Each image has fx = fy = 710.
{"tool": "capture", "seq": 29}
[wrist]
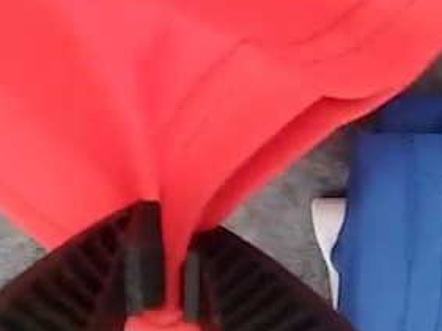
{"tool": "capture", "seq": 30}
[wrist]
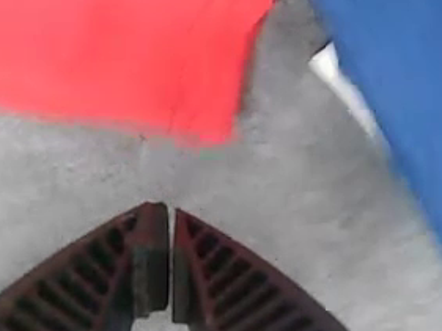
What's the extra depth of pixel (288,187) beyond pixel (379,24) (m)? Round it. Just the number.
0.05
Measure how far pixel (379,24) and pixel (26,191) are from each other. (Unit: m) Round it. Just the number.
0.13
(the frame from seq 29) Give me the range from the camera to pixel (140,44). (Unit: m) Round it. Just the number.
0.14
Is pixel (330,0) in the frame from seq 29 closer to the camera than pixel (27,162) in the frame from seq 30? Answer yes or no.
yes
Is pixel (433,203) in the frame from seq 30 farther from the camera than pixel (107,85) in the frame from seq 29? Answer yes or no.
yes
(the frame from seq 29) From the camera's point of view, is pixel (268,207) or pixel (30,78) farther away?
pixel (268,207)
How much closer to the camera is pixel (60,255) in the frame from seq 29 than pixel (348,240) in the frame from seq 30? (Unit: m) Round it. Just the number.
0.14
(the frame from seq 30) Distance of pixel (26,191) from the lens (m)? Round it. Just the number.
0.24
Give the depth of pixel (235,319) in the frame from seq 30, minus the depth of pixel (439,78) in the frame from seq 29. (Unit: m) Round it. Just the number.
-0.05
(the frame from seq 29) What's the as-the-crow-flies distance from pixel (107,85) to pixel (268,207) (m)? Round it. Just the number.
0.05
